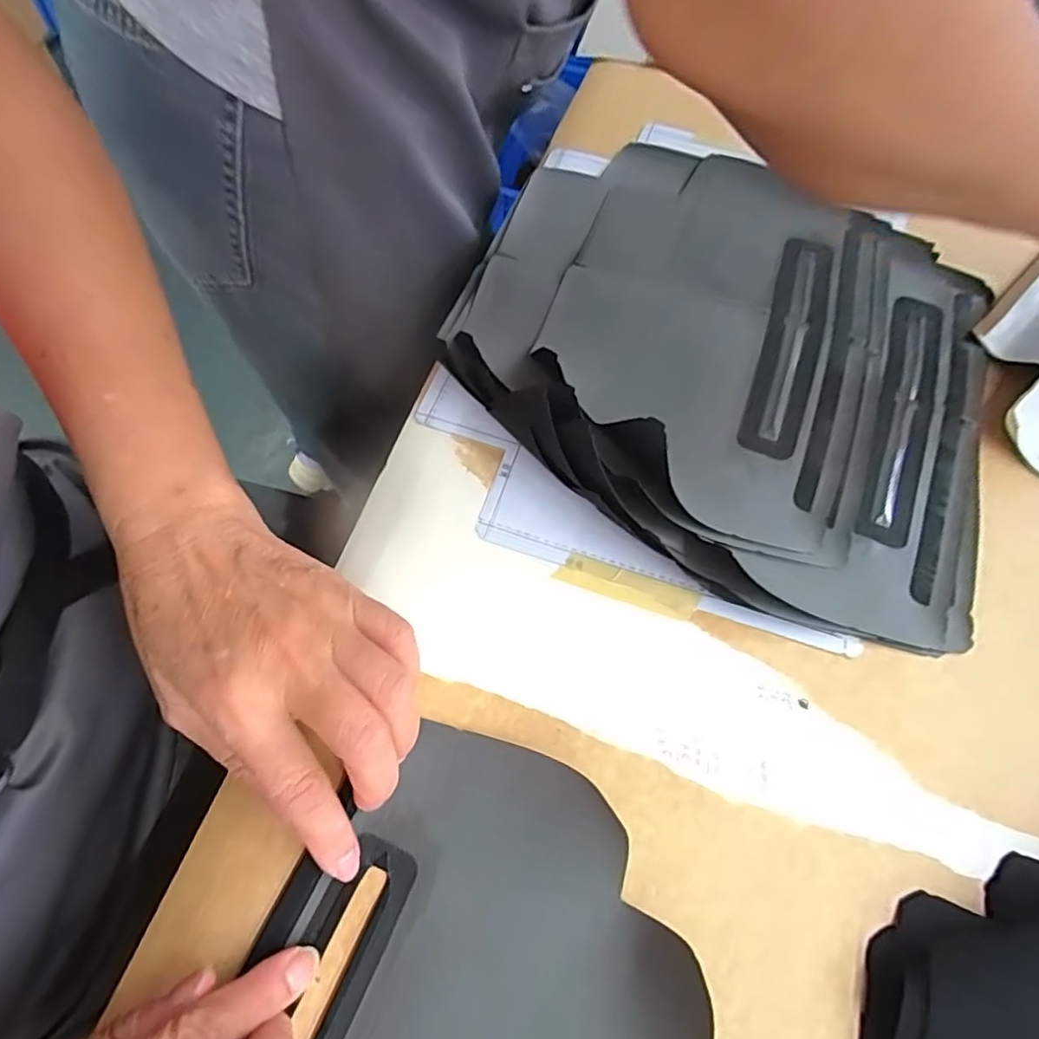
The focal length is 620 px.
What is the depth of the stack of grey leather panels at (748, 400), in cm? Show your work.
Endpoints: (438, 332), (976, 574)
Real size ≈ 33.7 cm
Apparent size = sqrt((976 - 438)^2 + (574 - 332)^2) = 590 px
Distance from the camera = focal length * real size / apparent size = 620 * 33.7 / 590 = 35.4 cm
